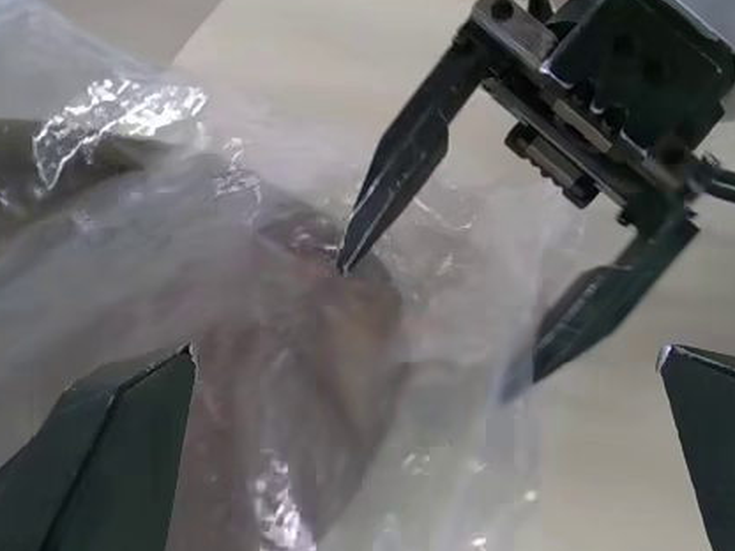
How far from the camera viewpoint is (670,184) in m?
0.158

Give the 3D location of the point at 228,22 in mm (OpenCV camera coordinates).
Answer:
(-77, -141, 400)

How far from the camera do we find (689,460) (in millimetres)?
92

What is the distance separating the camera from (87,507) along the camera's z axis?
6.4 cm

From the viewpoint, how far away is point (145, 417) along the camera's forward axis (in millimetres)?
79

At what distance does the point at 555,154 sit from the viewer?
17.6 centimetres

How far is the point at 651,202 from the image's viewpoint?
0.163 m

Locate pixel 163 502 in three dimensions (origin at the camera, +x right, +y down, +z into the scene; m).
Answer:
(-0.026, 0.029, 0.085)

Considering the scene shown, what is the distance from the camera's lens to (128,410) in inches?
2.93

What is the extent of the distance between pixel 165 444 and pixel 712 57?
129mm

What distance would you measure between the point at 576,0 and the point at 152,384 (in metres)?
0.130

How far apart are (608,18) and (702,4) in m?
0.018

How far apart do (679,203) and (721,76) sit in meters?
0.028

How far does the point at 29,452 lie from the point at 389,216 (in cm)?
13.8

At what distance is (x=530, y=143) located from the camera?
0.181 meters

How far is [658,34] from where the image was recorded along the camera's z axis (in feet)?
0.479

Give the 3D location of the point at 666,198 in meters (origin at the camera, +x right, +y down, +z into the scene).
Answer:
(0.068, -0.017, 0.160)
